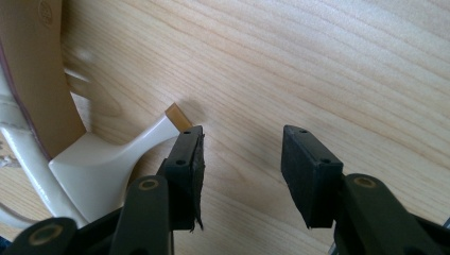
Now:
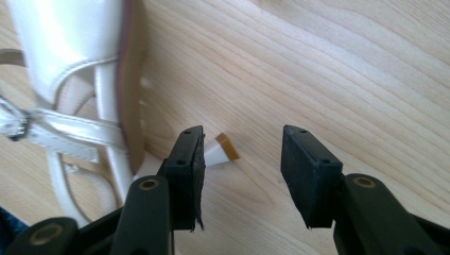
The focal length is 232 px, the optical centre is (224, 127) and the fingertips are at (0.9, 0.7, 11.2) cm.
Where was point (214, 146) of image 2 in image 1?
[162, 118]
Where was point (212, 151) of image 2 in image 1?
[159, 124]
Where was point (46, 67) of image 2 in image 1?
out of view
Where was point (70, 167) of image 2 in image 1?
[2, 159]
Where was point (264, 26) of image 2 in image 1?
out of view
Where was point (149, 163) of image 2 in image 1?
[83, 146]
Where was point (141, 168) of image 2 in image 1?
[64, 151]
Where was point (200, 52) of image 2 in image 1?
[138, 8]
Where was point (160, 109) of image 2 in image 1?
[104, 84]
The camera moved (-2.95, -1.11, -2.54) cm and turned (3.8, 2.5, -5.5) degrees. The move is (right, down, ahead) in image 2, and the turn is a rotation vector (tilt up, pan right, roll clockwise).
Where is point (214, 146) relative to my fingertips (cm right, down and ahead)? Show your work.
Same point in image 1: (162, 118)
Lens distortion: small
Corrected for the turn = (162, 118) rotated by (-3.8, -2.5, 5.5) degrees = (152, 127)
Disparity in x = 152 - 214 = -62 px
Pixels from centre = 152 - 224 = -72 px
Depth = (focal length · move right - pixels from centre · move ahead) / disparity = (232 · (-2.95) - (-72) · (-2.54)) / (-62) = (-684.4 - 182.88) / (-62) = -867.28 / (-62) = 14.0 cm
Right of the camera = (x - centre x) · depth / focal length = (214 - 224) · 14.0 / 232 = -0.6 cm
Down from the camera = (y - centre y) · depth / focal length = (146 - 127) · 14.0 / 232 = 1.1 cm
From the fingertips = (right, down, depth) - fingertips = (-0.6, 1.1, 14.0) - (0.9, 0.7, 11.2) = (-1.5, 0.4, 2.8) cm
Would the fingertips close on that exact spot? no
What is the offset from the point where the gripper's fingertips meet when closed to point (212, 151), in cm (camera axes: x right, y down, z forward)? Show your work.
Same point in image 1: (159, 124)
Lens distortion: small
Corrected for the turn = (159, 124) rotated by (-3.8, -2.5, 5.5) degrees = (148, 133)
Disparity in x = 148 - 212 = -64 px
Pixels from centre = 148 - 224 = -76 px
Depth = (focal length · move right - pixels from centre · move ahead) / disparity = (232 · (-2.95) - (-76) · (-2.54)) / (-64) = (-684.4 - 193.04) / (-64) = -877.44 / (-64) = 13.7 cm
Right of the camera = (x - centre x) · depth / focal length = (212 - 224) · 13.7 / 232 = -0.7 cm
Down from the camera = (y - centre y) · depth / focal length = (151 - 127) · 13.7 / 232 = 1.4 cm
From the fingertips = (right, down, depth) - fingertips = (-0.7, 1.4, 13.7) - (0.9, 0.7, 11.2) = (-1.6, 0.7, 2.5) cm
Would the fingertips close on that exact spot? no
